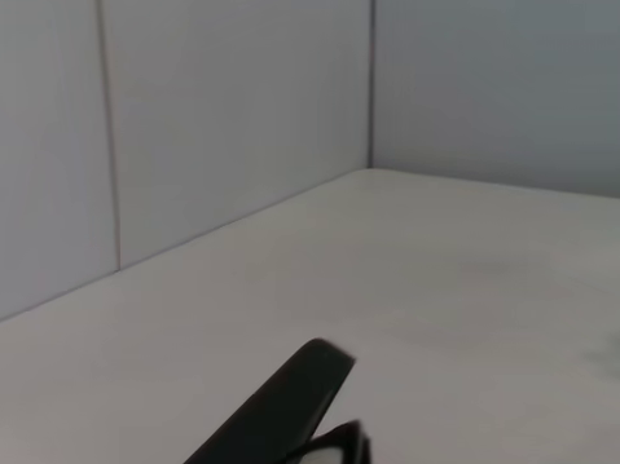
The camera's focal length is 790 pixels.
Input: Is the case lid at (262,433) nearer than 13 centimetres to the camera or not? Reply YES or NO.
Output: NO
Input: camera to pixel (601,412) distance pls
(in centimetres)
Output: 37.9
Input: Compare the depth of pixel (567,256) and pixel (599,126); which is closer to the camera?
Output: pixel (567,256)
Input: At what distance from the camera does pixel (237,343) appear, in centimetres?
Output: 44.1
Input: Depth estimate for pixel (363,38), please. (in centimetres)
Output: 79.4
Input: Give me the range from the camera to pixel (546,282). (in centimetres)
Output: 53.8
